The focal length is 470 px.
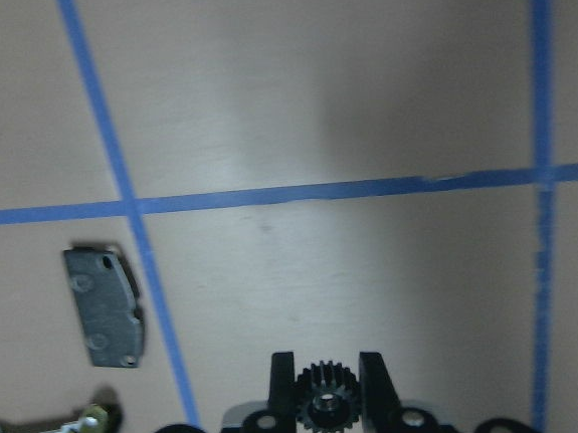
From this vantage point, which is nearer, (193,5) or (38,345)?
(193,5)

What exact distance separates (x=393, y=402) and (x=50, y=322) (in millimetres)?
285

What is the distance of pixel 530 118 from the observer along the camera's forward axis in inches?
9.66

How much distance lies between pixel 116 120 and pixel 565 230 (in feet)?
0.872

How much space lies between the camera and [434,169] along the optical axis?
0.261 m

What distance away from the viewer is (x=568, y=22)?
0.746 ft

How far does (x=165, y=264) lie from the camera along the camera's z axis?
0.302 m

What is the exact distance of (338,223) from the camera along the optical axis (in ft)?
0.915

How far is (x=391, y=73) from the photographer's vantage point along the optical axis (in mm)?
245

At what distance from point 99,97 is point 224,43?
3.15 inches

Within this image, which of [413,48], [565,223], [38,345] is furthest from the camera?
[38,345]

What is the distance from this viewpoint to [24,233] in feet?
0.999

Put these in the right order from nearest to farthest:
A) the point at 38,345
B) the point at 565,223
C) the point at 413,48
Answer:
the point at 413,48 → the point at 565,223 → the point at 38,345

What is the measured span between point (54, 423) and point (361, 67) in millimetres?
348

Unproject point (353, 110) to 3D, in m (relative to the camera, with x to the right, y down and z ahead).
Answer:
(0.035, -0.058, 0.254)

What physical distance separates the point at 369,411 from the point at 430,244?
163mm

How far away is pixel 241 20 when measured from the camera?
0.797 ft

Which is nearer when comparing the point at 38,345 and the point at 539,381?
the point at 539,381

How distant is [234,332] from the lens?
315 mm

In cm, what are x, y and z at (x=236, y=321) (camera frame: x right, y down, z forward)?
(-3.5, 7.1, 31.3)

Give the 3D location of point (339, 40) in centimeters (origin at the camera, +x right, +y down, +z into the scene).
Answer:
(2.6, -9.1, 24.2)

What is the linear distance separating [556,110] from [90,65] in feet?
0.829

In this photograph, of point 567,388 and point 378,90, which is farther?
point 567,388
